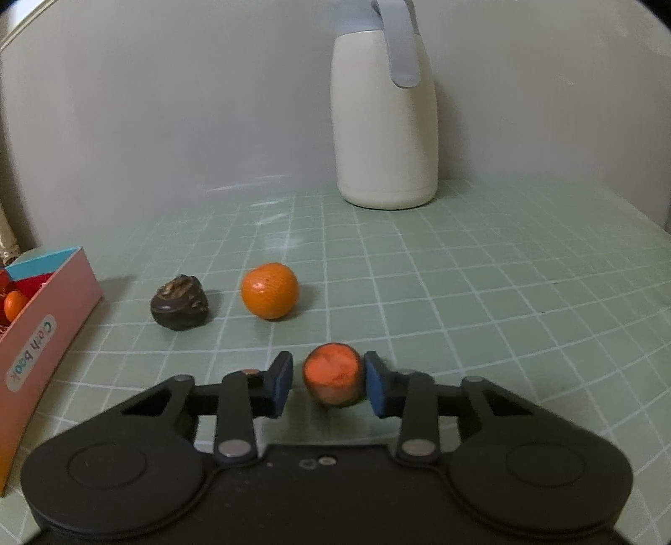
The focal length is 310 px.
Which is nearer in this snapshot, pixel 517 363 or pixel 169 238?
pixel 517 363

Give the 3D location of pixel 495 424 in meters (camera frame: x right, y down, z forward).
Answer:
(0.039, 0.032, 0.060)

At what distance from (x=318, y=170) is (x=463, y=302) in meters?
0.320

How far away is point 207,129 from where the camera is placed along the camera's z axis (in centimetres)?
40.7

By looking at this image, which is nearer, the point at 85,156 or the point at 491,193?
the point at 491,193

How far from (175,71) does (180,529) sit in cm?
52.2

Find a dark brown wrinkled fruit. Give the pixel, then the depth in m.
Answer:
(180, 302), 0.200 m

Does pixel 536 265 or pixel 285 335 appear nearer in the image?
pixel 285 335

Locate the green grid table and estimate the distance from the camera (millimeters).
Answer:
[482,293], 208 millimeters

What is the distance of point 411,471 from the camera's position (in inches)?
1.96

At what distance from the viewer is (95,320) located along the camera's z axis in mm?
226

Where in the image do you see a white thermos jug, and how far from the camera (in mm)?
[385,122], 285 mm

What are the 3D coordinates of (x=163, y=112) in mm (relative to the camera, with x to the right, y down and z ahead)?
(-255, -270, 385)

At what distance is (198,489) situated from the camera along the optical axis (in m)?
0.043

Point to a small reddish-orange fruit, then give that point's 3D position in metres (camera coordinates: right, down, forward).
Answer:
(333, 375), at (0.003, 0.036, 0.121)

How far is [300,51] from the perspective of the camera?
0.347m

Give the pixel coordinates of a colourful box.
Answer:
[45,330]

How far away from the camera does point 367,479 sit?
0.159ft

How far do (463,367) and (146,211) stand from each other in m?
0.534

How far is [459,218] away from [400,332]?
19.2cm

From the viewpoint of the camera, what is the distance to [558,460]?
0.043m

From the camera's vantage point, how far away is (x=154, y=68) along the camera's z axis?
1.126 ft
